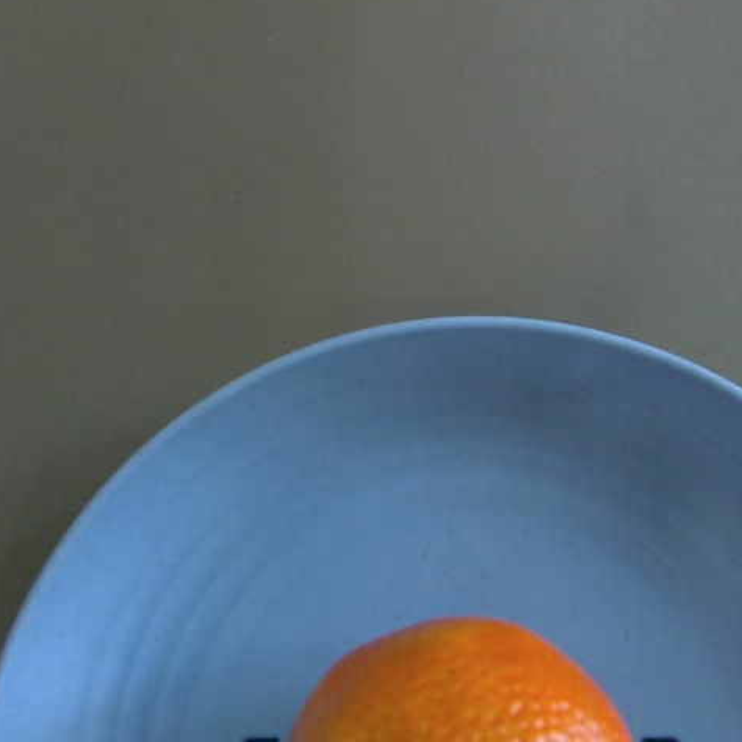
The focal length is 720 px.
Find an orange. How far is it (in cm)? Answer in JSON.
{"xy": [461, 678], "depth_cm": 12.6}
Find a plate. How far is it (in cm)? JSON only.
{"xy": [561, 479], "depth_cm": 18.4}
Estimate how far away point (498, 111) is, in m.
0.209
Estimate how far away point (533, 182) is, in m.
0.205
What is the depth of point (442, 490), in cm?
18.6
